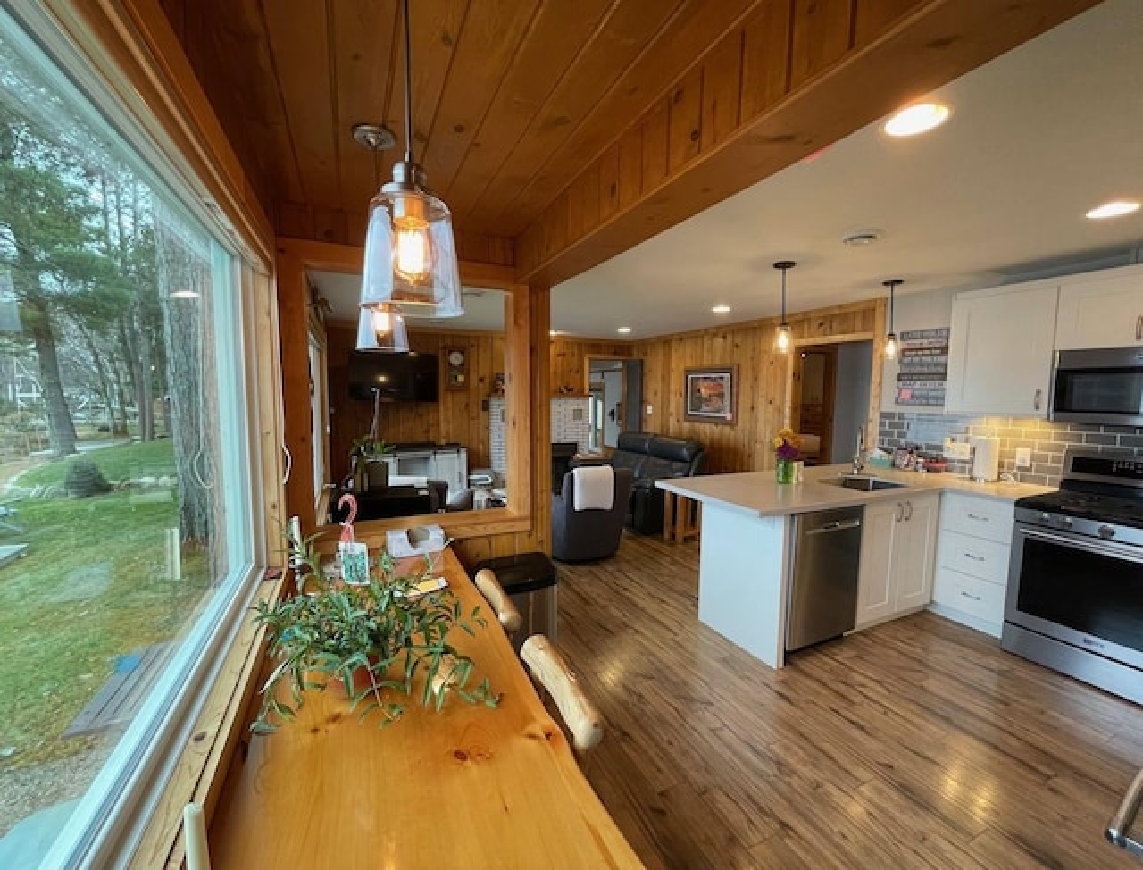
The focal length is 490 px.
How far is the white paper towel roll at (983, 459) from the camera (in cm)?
347.9
